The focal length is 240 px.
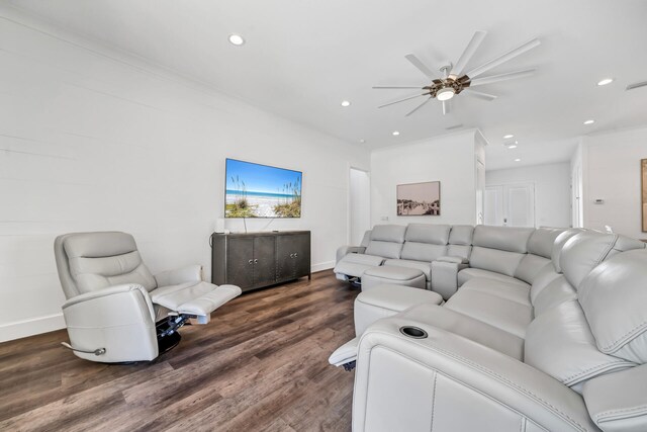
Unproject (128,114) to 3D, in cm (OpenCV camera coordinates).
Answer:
(-216, -112, 268)

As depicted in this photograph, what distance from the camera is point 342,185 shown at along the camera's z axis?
5.42 meters

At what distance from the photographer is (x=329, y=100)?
3.63 metres

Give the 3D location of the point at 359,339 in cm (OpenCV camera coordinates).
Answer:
(15, 52, 101)

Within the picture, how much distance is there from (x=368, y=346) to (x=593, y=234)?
1550mm

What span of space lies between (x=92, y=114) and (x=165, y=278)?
1.83 meters

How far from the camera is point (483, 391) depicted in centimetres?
71

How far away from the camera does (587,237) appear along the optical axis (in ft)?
4.39

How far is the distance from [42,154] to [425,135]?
565cm

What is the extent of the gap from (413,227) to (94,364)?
3.91 meters

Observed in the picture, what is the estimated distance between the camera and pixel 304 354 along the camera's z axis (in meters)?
1.91

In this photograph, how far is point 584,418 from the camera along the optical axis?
607mm

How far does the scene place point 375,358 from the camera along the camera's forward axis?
91 centimetres

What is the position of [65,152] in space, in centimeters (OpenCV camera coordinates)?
(-249, -61, 233)

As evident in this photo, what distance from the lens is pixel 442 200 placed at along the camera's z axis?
5.11 metres

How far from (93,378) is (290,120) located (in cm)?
408

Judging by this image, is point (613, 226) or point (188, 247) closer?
point (188, 247)

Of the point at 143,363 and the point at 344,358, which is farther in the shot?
the point at 143,363

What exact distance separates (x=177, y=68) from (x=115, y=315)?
2.76 meters

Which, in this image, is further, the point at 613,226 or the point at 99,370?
the point at 613,226

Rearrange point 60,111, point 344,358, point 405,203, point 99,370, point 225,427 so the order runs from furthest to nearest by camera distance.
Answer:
point 405,203 → point 60,111 → point 99,370 → point 225,427 → point 344,358

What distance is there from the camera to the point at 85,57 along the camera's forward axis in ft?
8.00

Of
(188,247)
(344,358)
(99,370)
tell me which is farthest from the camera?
(188,247)
